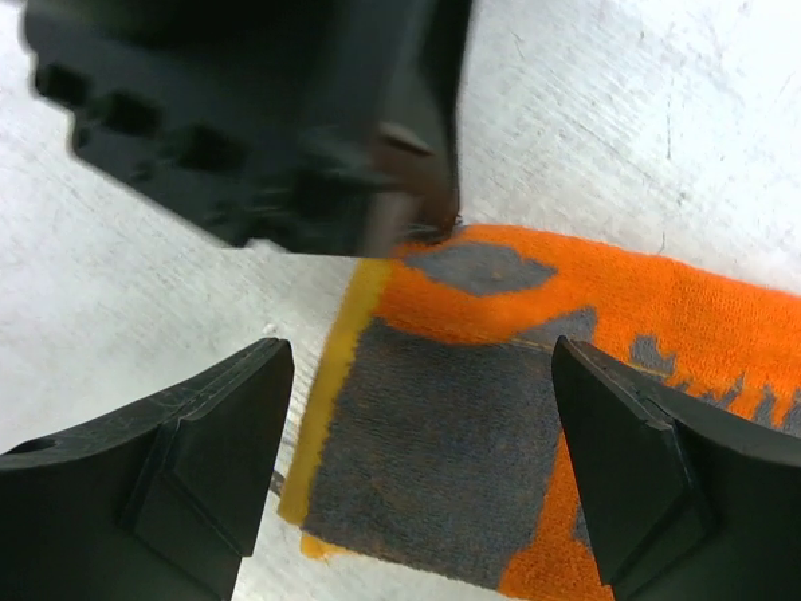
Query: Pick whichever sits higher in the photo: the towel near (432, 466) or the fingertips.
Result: the fingertips
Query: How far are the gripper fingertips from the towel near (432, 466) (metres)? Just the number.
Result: 0.055
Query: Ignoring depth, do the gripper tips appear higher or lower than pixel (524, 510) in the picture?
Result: higher
